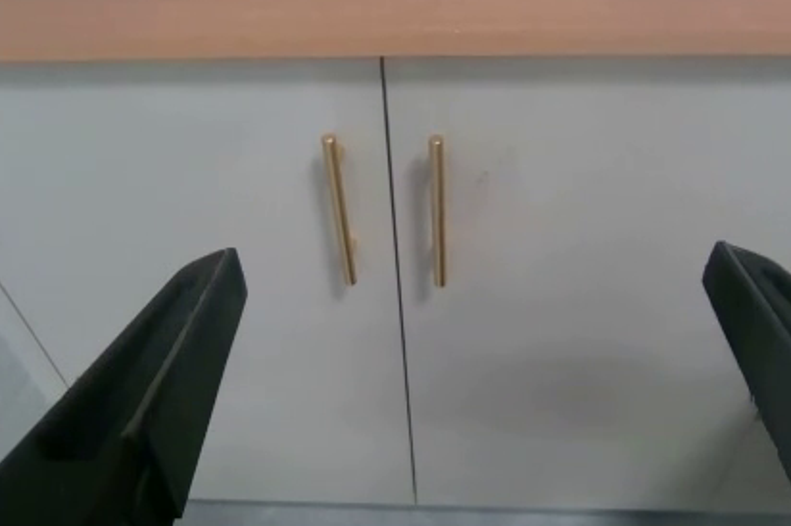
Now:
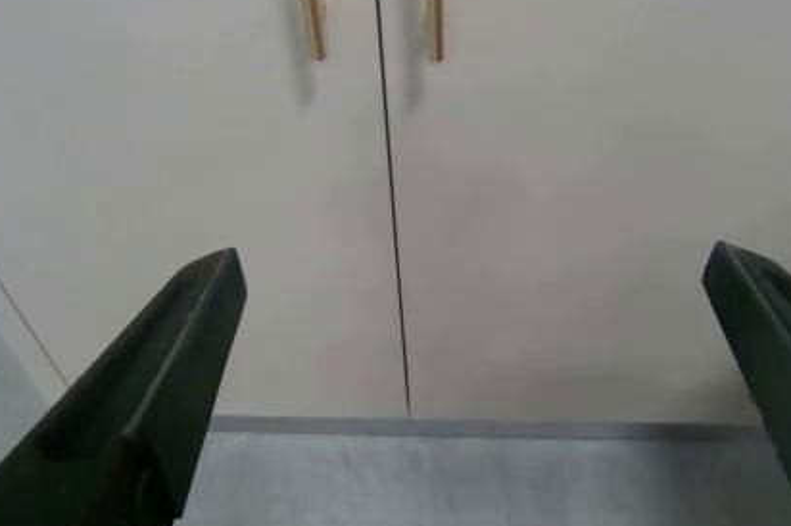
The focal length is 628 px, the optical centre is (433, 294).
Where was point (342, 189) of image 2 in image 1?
[365, 351]
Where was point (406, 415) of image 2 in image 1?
[412, 500]
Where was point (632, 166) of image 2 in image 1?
[594, 340]
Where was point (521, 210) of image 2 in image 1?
[507, 366]
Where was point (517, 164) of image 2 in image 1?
[503, 337]
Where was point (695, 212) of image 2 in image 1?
[647, 369]
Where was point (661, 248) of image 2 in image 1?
[621, 392]
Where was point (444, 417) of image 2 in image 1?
[445, 502]
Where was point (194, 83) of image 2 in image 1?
[253, 286]
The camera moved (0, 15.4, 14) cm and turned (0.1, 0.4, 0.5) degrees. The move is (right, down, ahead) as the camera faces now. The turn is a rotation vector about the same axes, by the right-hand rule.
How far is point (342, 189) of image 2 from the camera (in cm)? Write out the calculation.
Same point in image 1: (365, 351)
Lens distortion: small
With the camera's turn undone = (365, 351) rotated by (-0.1, -0.4, -0.5) degrees = (361, 353)
Disparity in y = 353 - 189 = 164 px
Pixels from centre = 353 - 294 = 59 px
Depth = (focal length · move down - pixels from centre · move ahead) / disparity = (628 · 15.4 - 59 · 14) / 164 = (9671.2 - 826) / 164 = 8845.2 / 164 = 53.9 cm
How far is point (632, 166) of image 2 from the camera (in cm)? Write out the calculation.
Same point in image 1: (594, 340)
Lens distortion: small
With the camera's turn undone = (594, 340) rotated by (-0.1, -0.4, -0.5) degrees = (590, 340)
Disparity in y = 340 - 166 = 174 px
Pixels from centre = 340 - 294 = 46 px
Depth = (focal length · move down - pixels from centre · move ahead) / disparity = (628 · 15.4 - 46 · 14) / 174 = (9671.2 - 644) / 174 = 9027.2 / 174 = 51.9 cm
